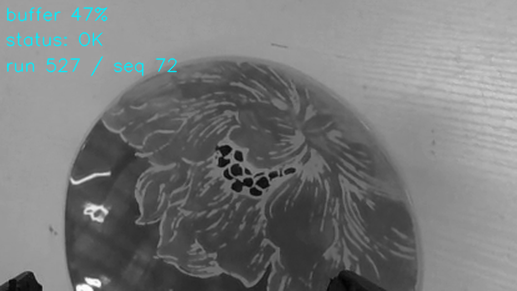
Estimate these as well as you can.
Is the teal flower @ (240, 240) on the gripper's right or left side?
Right.
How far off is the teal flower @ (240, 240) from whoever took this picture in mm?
284 millimetres.
